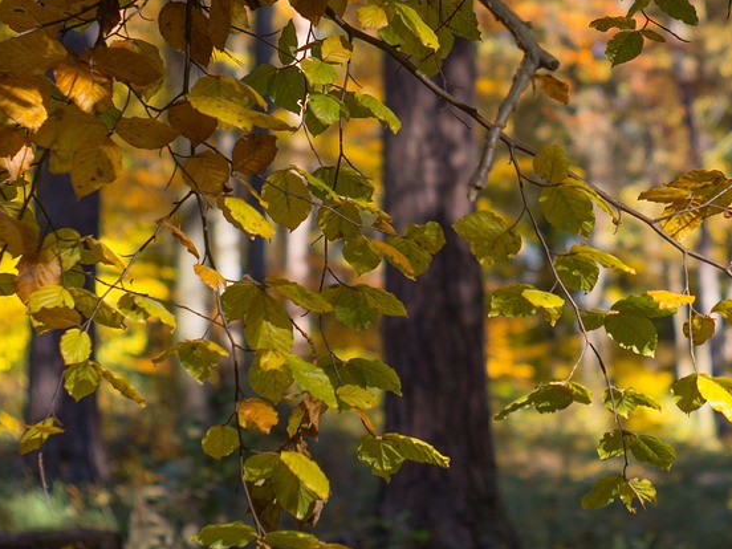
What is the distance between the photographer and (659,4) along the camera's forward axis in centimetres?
186

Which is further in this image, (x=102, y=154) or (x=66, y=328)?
(x=66, y=328)

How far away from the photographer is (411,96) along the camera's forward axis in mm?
7156

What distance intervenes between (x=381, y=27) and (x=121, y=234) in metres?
17.7

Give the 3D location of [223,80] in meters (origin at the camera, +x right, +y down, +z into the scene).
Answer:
(-0.17, -0.23, 1.58)

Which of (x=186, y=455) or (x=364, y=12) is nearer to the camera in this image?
(x=364, y=12)

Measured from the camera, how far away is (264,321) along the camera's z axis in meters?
1.80

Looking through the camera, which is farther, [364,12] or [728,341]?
[728,341]

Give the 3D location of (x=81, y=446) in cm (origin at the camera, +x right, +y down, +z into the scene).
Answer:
(-181, 109, 905)

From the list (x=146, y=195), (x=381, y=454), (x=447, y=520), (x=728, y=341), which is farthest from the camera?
(x=728, y=341)

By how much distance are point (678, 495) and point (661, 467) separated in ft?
30.9

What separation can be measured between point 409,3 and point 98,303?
600mm

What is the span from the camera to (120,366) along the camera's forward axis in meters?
11.1

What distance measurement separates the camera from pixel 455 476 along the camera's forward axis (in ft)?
23.7

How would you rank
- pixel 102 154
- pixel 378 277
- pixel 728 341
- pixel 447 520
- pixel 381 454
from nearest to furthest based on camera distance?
pixel 102 154, pixel 381 454, pixel 447 520, pixel 378 277, pixel 728 341

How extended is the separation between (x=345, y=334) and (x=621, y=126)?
5.83m

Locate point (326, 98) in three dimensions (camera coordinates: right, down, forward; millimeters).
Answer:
(-53, -240, 1833)

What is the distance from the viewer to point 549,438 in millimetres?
16164

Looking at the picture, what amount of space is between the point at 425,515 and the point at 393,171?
185cm

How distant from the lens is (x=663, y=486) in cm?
1141

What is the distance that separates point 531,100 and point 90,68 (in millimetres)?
16778

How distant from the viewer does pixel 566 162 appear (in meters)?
1.78

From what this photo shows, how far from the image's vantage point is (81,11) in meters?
1.59
